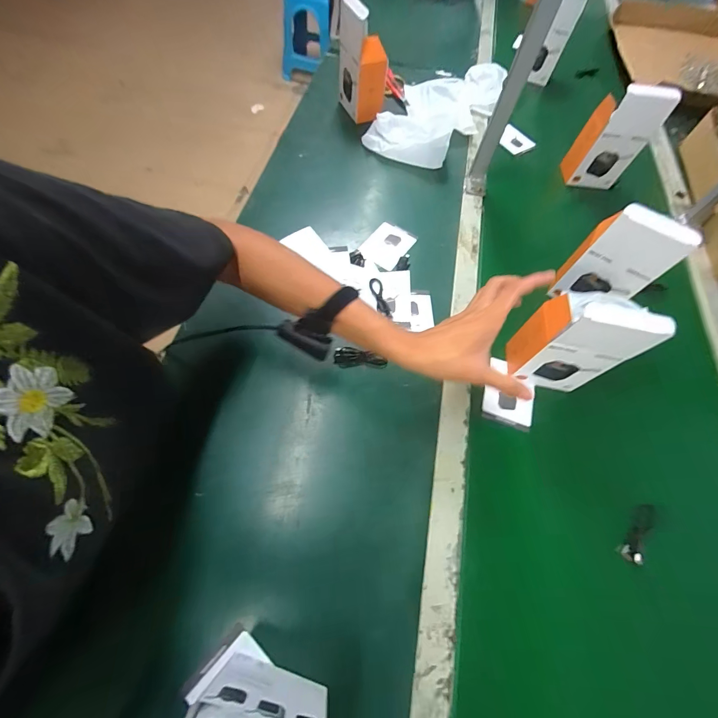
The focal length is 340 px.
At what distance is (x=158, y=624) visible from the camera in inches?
13.78

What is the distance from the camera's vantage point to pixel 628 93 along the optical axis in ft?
1.858

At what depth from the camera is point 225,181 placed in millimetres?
1813

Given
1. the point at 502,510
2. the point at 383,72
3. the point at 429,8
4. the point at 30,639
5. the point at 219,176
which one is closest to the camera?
the point at 30,639

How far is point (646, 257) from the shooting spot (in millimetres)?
455

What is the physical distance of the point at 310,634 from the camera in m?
0.352

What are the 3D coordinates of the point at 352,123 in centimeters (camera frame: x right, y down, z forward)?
(-1.4, -50.7, 72.7)

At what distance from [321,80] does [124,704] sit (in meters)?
1.055

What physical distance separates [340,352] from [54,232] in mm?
332

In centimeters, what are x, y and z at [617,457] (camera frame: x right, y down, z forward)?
(38.5, 14.6, 50.1)

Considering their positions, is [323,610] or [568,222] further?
[568,222]

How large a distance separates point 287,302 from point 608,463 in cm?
51.9

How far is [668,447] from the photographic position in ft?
1.564

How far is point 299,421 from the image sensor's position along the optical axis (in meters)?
0.446

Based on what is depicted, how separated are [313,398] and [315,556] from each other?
18.8 cm

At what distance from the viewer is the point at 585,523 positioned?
0.486 m

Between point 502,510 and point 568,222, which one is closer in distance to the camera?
point 502,510

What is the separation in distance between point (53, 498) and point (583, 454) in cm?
61.8

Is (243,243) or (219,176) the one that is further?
(219,176)

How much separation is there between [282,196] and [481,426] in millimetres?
556

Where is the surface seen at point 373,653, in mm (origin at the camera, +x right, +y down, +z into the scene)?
(15, 304, 347)

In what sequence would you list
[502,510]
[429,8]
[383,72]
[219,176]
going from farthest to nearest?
[219,176]
[429,8]
[383,72]
[502,510]

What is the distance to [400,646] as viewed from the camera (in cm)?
35.0
